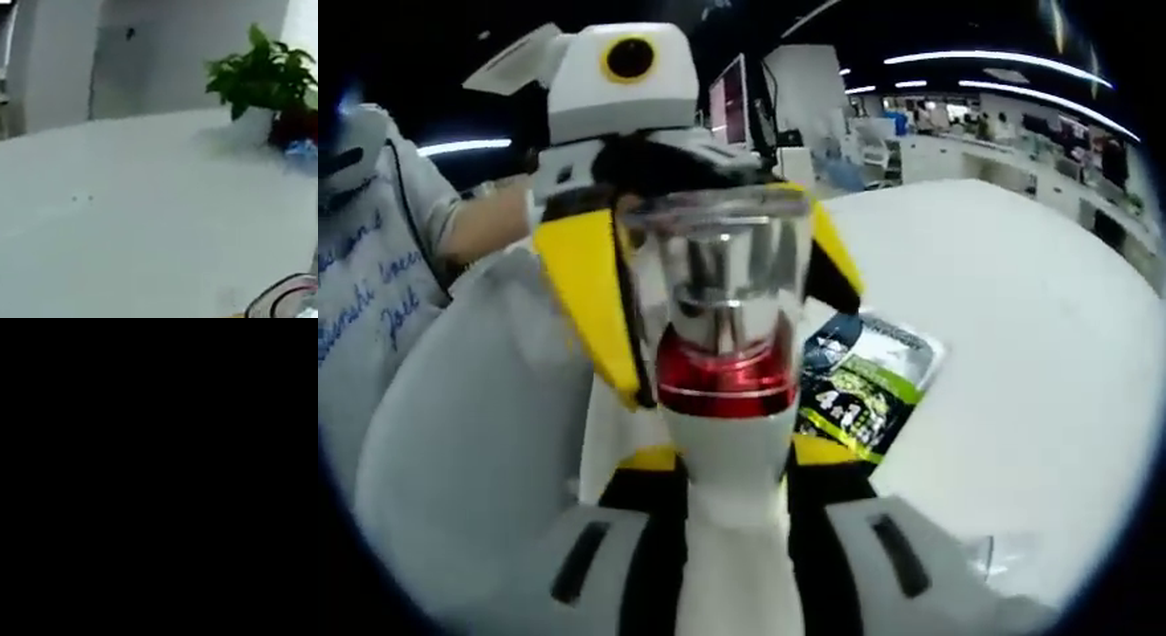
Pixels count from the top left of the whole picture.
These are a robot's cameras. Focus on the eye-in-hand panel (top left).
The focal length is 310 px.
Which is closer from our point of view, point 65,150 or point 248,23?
point 65,150

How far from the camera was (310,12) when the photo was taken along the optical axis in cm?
199.1

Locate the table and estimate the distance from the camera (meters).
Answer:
(56,253), 0.384 meters

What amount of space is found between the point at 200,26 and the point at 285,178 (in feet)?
7.367

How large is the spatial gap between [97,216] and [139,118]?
80.8cm

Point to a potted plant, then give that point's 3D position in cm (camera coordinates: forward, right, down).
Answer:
(269, 81), at (83.3, 31.0, -23.2)

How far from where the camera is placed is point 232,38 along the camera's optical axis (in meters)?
2.395

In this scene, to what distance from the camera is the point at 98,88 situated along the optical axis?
3371 millimetres

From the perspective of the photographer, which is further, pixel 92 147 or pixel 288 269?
pixel 92 147

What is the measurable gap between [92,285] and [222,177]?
409 millimetres

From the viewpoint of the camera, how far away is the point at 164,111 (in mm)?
2907

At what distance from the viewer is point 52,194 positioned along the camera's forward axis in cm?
55.2

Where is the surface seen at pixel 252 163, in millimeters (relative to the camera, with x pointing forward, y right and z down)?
(764, 243, 11)

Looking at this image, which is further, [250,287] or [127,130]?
[127,130]

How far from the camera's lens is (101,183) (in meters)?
0.606

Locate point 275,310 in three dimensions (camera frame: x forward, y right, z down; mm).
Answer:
(88, 36, 51)

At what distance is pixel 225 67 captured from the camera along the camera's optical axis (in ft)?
3.110

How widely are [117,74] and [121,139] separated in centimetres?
241.8

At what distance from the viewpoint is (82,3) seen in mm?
2401
